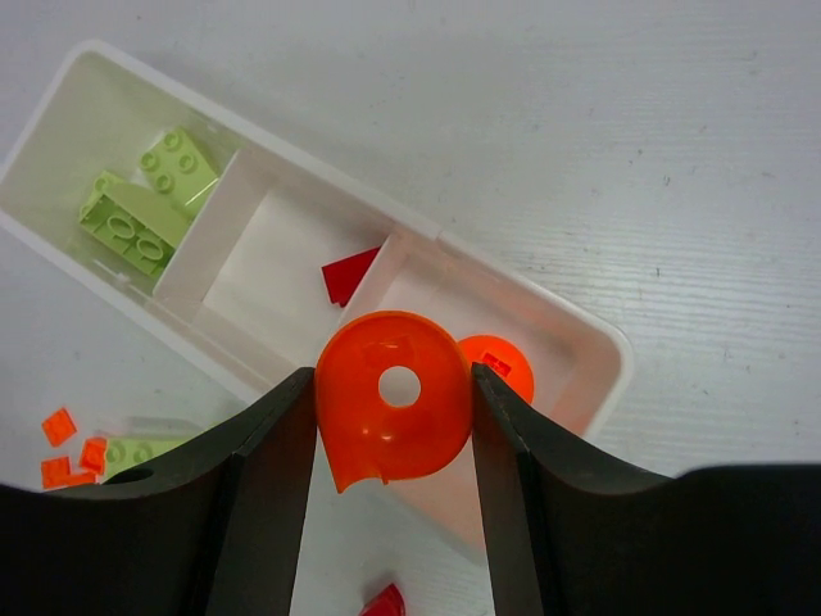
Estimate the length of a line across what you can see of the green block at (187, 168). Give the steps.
True span ≈ 3.0 cm
Opposite edges: (161, 193), (204, 153)
Span in pixels = sqrt((204 - 161)^2 + (193 - 153)^2) = 59 px
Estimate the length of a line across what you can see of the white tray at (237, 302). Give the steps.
True span ≈ 9.6 cm
Opposite edges: (246, 399), (364, 186)
Span in pixels = sqrt((364 - 246)^2 + (399 - 186)^2) = 244 px
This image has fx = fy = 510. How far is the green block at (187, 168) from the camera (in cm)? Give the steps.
Distance from the camera = focal length * true span / span in pixels = 510 * 3.0 / 59 = 25.9 cm
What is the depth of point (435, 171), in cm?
26.1
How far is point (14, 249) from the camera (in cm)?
30.5
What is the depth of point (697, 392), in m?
0.227
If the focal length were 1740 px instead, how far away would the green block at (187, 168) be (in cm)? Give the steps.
Distance from the camera = focal length * true span / span in pixels = 1740 * 3.0 / 59 = 88.5 cm
